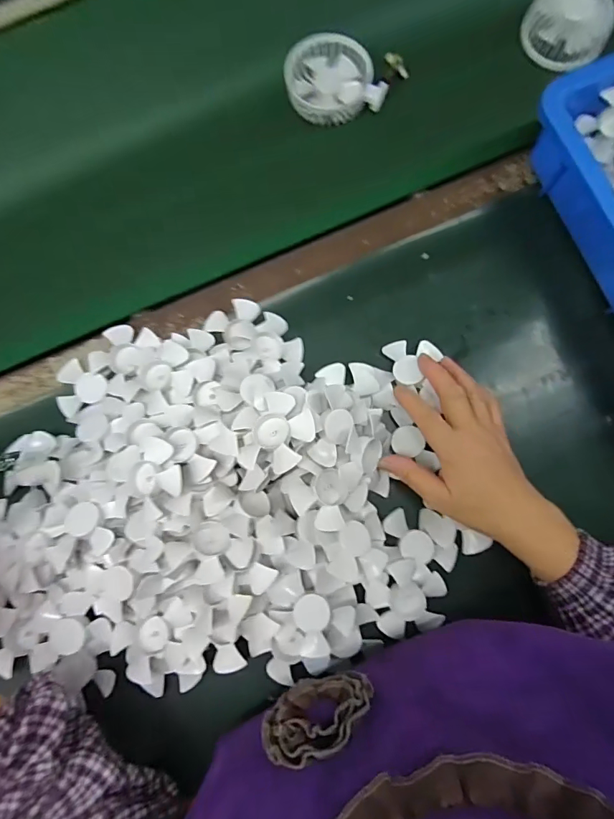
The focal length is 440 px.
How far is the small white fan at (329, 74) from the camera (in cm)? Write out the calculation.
Endpoints: (285, 87), (387, 87)
Actual size ≈ 11.0 cm
Size in the image = 387 − 285 = 102 px
Depth = focal length × actual size ÷ size in the image = 440 × 11.0 ÷ 102 = 47.5 cm
